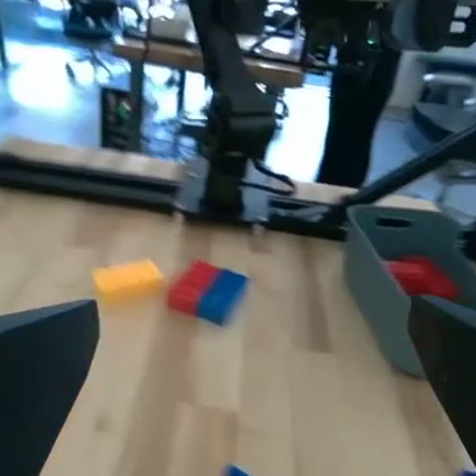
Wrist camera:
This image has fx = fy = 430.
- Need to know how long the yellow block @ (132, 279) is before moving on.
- 6.4 centimetres.
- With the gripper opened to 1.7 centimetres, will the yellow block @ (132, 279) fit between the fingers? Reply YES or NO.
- NO
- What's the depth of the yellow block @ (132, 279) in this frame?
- Around 42.8 centimetres.
